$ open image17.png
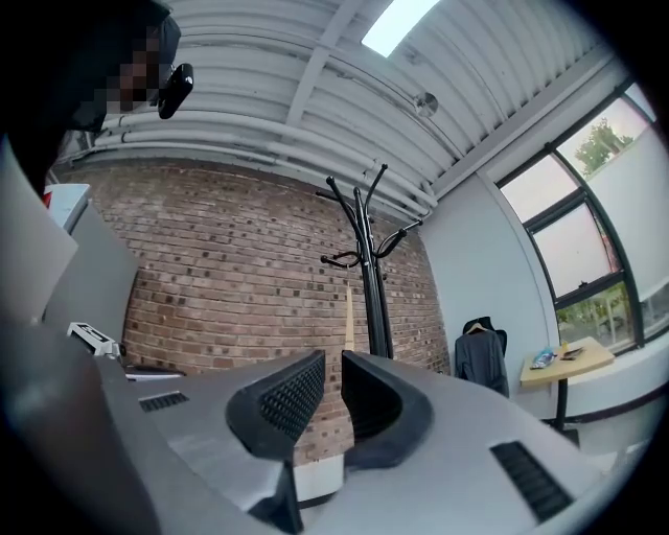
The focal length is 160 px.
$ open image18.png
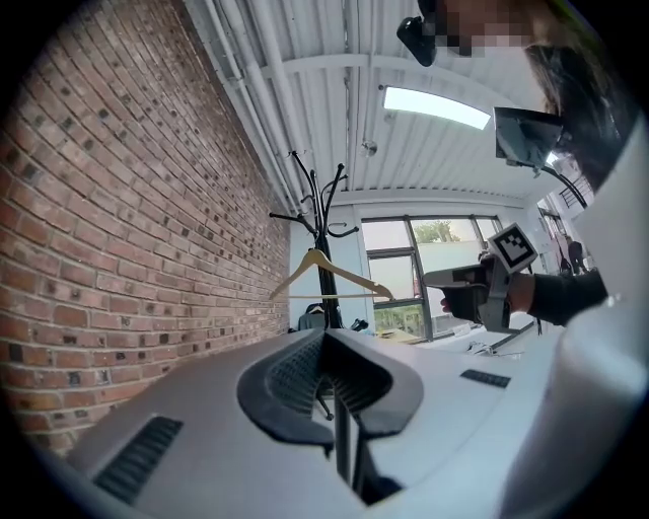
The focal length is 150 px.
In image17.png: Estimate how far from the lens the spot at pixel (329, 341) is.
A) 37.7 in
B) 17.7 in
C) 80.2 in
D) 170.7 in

A

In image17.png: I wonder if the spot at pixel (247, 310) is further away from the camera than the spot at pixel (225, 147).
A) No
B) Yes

A

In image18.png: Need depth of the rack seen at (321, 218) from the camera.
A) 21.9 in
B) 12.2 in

A

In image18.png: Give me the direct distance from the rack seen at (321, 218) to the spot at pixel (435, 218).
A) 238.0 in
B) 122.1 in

B

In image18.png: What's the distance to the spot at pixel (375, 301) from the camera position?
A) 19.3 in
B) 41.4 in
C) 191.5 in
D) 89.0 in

D

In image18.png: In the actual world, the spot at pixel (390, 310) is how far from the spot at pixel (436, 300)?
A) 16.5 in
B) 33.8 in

B

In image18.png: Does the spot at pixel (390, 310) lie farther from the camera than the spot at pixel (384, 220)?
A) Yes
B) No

B

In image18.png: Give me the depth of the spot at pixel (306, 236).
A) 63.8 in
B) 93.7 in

B

